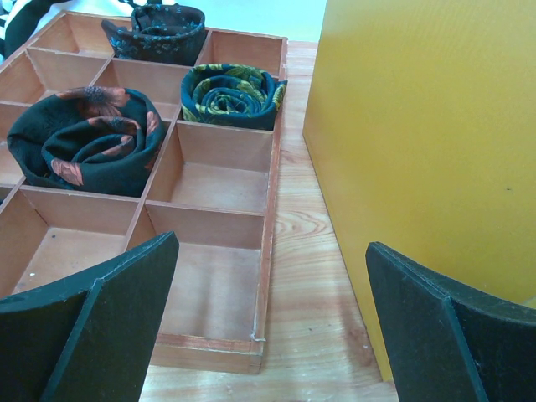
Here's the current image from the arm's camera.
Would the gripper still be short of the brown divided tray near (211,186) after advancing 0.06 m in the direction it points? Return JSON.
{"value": true}
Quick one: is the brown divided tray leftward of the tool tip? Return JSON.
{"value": true}
